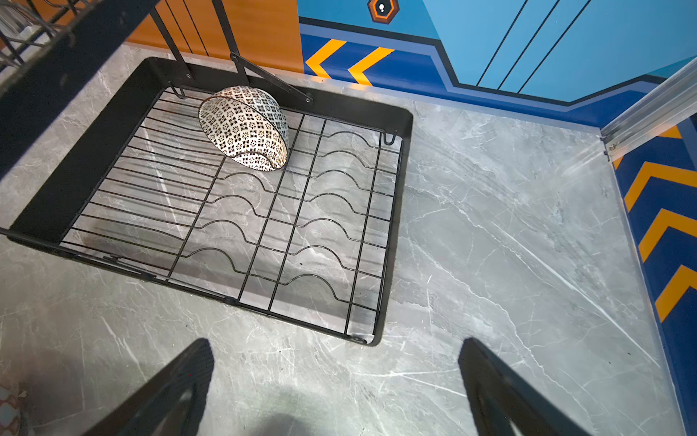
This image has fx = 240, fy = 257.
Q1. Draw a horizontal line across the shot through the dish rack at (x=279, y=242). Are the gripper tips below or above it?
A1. Below

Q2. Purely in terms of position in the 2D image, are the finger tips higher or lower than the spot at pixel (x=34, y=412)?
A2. Higher

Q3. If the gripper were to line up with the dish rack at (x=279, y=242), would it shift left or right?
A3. Left

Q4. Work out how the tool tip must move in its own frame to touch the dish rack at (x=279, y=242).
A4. Left 8.5 cm, then down 9.1 cm, then forward 21.3 cm

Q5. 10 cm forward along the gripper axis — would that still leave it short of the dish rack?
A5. Yes

